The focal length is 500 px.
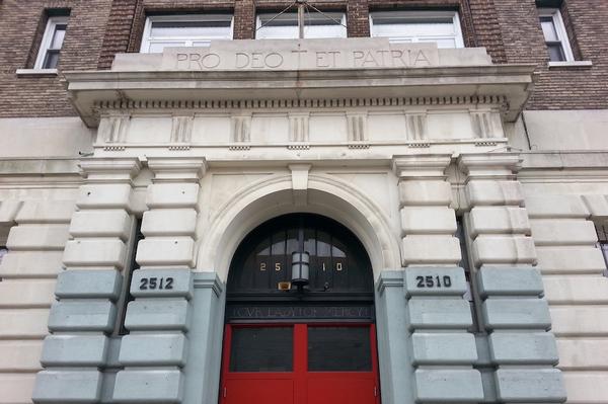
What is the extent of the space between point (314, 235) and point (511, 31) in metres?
6.78

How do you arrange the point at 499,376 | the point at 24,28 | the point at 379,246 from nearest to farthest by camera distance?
the point at 499,376, the point at 379,246, the point at 24,28

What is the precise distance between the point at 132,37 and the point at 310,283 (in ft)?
23.2

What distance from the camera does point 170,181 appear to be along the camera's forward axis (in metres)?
8.83

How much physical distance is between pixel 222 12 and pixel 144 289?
754 centimetres

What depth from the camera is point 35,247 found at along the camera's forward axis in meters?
8.93

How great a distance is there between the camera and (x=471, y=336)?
24.7ft

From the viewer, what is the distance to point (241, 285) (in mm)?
9352

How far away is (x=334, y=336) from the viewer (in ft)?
29.2

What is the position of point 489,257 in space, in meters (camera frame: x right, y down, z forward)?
(3.02, 0.91, 8.07)

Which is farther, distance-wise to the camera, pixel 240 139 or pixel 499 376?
pixel 240 139

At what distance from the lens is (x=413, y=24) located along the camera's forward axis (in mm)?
12164

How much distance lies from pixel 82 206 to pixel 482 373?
7135 millimetres

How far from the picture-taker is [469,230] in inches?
336

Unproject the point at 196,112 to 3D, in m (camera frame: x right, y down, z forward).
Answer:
(-2.07, -1.71, 9.52)

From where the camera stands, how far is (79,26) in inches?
472

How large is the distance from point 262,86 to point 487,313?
5.48m

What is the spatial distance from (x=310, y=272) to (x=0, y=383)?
5.41 metres

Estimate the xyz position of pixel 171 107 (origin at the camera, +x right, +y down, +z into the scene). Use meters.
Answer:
(-2.54, -1.81, 9.52)

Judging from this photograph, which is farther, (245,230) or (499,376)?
(245,230)

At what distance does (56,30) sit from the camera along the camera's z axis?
12.5 m

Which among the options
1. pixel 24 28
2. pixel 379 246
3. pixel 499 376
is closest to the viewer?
pixel 499 376
